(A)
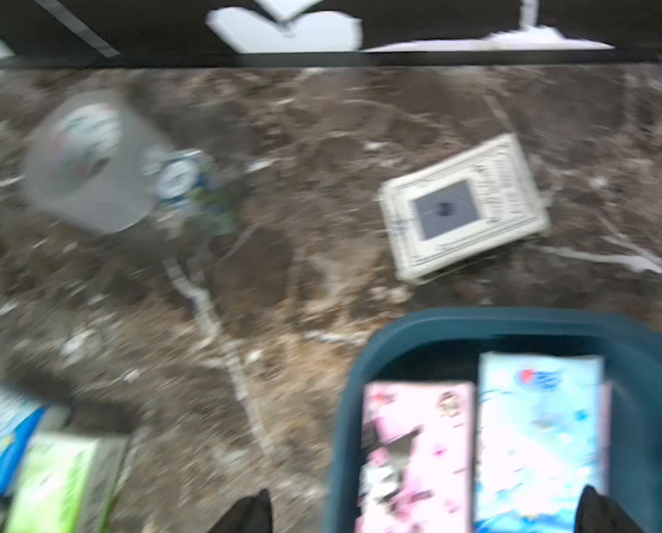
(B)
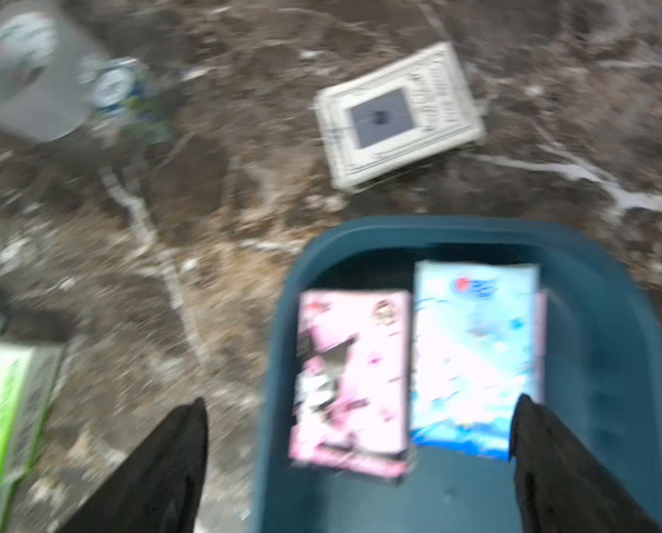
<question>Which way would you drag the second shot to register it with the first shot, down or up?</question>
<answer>down</answer>
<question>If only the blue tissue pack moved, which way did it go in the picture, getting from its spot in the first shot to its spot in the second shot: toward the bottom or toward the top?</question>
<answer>toward the top</answer>
